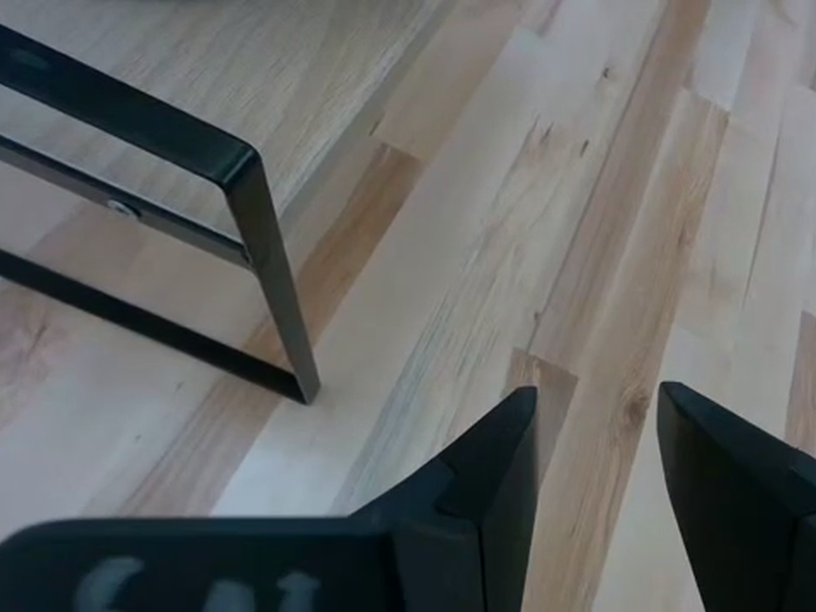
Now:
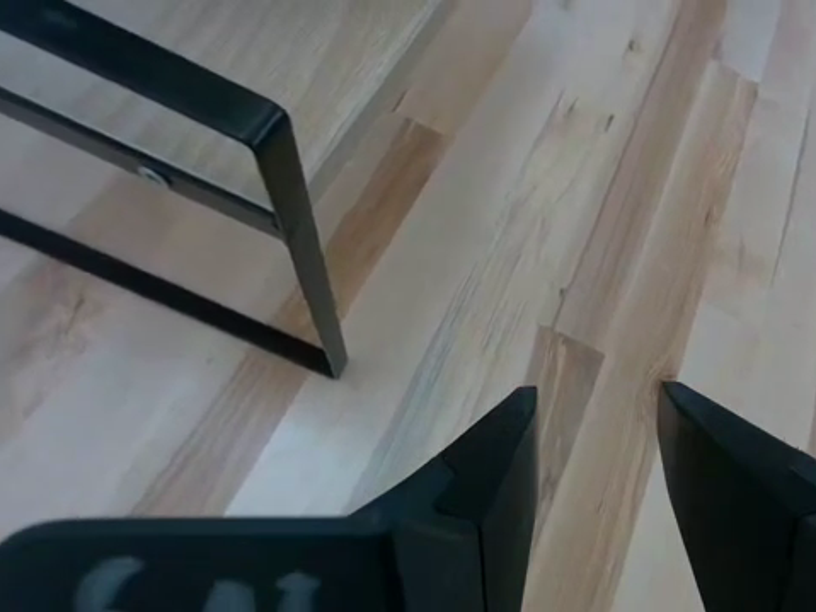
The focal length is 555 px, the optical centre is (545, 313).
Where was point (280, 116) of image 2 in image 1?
[250, 156]
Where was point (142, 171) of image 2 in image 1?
[111, 204]
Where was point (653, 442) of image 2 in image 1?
[627, 461]
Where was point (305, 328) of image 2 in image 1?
[277, 353]
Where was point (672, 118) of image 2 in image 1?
[645, 144]
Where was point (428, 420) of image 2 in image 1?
[401, 445]
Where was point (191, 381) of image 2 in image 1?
[159, 407]
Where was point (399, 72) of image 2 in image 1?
[372, 106]
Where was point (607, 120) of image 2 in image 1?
[582, 146]
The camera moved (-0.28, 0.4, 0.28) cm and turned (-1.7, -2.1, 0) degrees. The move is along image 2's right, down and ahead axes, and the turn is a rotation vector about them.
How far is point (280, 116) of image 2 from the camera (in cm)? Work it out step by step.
In image 1: (250, 156)
Lens distortion: small
With the camera's turn undone = (250, 156) rotated by (1.7, 2.1, 0) degrees = (273, 141)
Parallax in y = 141 − 116 = 25 px
Pixels from centre = 141 − 313 = -172 px
Depth = (focal length × move down − pixels from centre × move ahead) ÷ parallax = (555 × 0.4 − (-172) × 0.28) ÷ 25 = (222 − (-48.16)) ÷ 25 = 270.16 ÷ 25 = 10.8 cm
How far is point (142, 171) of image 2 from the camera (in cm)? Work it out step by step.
In image 1: (111, 204)
Lens distortion: small
With the camera's turn undone = (111, 204) rotated by (1.7, 2.1, 0) degrees = (140, 190)
Parallax in y = 190 − 171 = 19 px
Pixels from centre = 190 − 313 = -123 px
Depth = (focal length × move down − pixels from centre × move ahead) ÷ parallax = (555 × 0.4 − (-123) × 0.28) ÷ 19 = (222 − (-34.44)) ÷ 19 = 256.44 ÷ 19 = 13.5 cm
